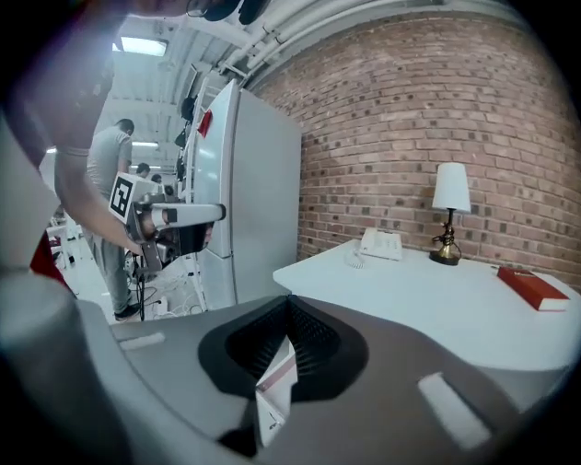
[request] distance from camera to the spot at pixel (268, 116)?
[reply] Roughly 63.1 cm.
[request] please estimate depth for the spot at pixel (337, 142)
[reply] It's roughly 77.2 cm from the lens.
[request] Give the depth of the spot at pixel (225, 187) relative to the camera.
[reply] I'd estimate 53.5 cm.
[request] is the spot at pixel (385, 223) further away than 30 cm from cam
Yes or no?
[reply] yes
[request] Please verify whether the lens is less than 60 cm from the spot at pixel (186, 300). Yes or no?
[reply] no
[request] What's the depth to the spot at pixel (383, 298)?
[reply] 24.3 cm.
